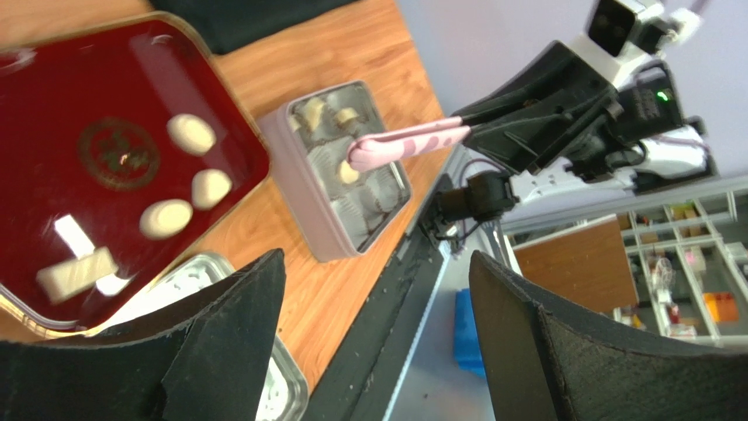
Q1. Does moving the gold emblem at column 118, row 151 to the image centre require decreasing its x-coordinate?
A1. no

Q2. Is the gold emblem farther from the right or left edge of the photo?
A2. right

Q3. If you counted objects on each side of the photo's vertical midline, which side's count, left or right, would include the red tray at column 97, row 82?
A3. left

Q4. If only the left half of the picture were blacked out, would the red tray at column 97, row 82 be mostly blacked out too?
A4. yes

